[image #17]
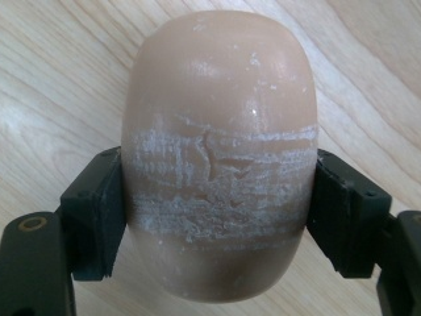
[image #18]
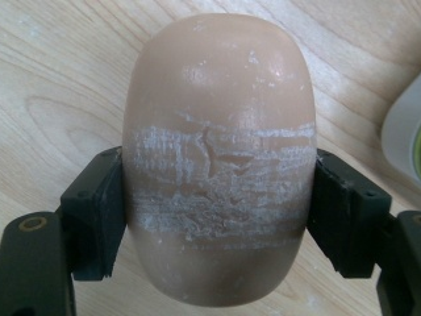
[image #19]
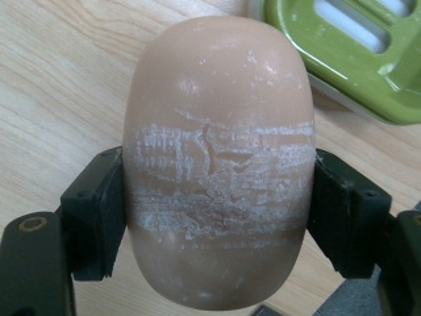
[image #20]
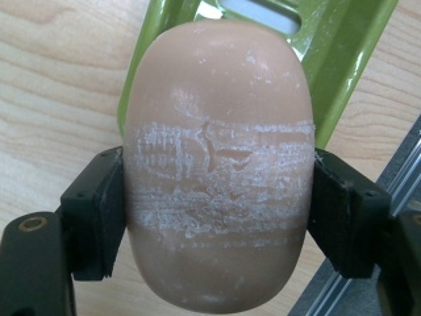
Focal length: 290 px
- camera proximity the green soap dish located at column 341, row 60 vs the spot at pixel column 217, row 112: the spot at pixel column 217, row 112
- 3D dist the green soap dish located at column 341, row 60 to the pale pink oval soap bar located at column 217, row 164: 4.0 inches
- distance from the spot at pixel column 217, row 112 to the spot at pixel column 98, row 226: 1.5 inches
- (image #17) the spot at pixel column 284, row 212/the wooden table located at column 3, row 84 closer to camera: the spot at pixel column 284, row 212
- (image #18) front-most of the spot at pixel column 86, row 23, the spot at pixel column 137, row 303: the spot at pixel column 86, row 23
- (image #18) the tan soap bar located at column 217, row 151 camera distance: 2.7 inches
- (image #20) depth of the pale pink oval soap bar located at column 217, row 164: 2.7 inches
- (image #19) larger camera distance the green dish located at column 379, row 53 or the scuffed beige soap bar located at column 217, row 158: the green dish
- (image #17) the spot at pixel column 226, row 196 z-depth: 2.8 inches
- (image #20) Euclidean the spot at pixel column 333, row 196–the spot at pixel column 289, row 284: 5.7 inches
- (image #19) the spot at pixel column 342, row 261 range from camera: 3.0 inches
